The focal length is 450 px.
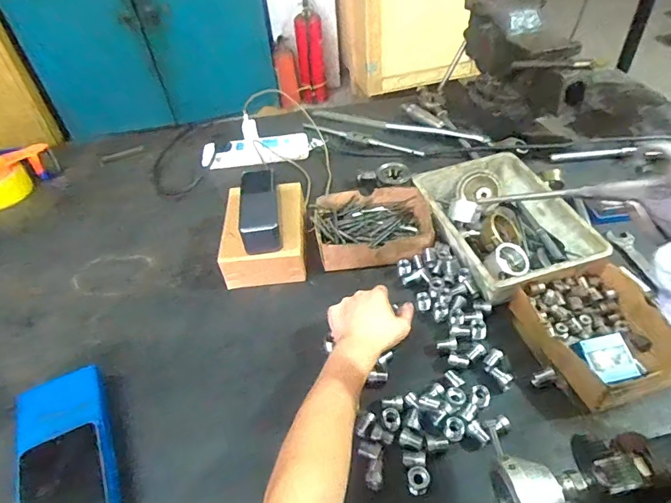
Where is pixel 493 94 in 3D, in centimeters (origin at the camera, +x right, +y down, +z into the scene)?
(33.4, -33.3, 95.0)

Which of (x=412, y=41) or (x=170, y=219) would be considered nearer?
(x=170, y=219)

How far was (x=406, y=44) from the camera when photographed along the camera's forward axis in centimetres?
199.6

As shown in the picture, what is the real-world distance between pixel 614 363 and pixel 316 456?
14.38 inches

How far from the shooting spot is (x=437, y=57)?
78.99 inches

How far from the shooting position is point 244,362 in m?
0.59

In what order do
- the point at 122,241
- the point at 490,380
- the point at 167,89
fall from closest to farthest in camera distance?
the point at 490,380, the point at 122,241, the point at 167,89

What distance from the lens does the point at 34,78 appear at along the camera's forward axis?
7.101 ft

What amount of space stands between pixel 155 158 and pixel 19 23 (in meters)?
1.68

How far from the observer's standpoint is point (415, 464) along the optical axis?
45.0 centimetres

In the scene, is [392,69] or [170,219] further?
[392,69]

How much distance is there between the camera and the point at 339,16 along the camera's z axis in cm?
228.6

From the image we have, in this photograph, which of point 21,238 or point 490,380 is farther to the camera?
point 21,238

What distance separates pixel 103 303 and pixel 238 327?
0.21m

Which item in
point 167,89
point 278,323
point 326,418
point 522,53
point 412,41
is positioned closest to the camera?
point 326,418

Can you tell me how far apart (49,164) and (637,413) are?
3.622 ft

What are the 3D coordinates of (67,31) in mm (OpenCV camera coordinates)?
(-1212, -997, 2028)

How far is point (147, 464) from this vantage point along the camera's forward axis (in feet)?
1.59

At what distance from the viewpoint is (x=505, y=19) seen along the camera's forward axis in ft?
3.07

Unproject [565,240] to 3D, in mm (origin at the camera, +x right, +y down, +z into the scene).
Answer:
(327, -15, 638)

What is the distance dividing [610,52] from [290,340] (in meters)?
1.28

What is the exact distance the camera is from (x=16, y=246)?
791 mm

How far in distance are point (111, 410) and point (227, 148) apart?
0.54 m
